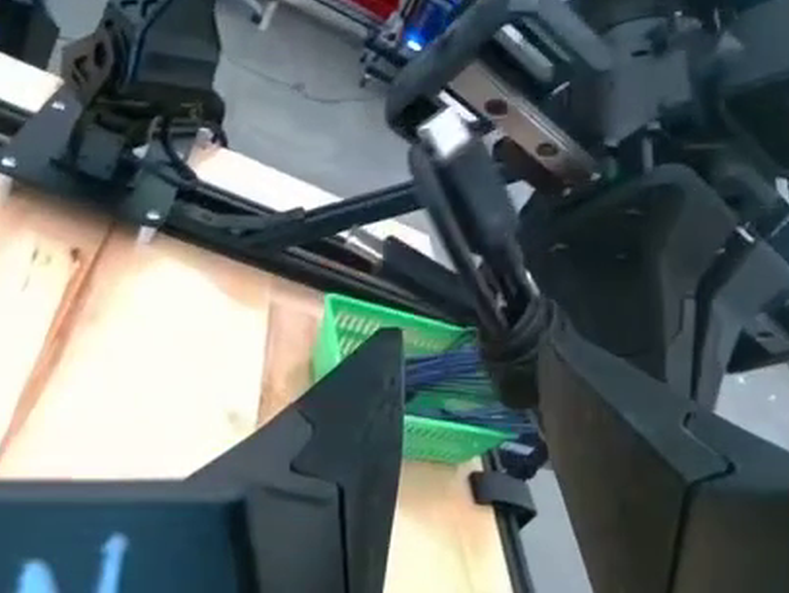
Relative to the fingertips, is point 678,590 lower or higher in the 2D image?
lower
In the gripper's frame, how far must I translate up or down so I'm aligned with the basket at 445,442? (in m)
0.246 down
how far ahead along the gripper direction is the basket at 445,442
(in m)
0.307
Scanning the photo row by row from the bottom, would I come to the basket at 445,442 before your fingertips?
yes
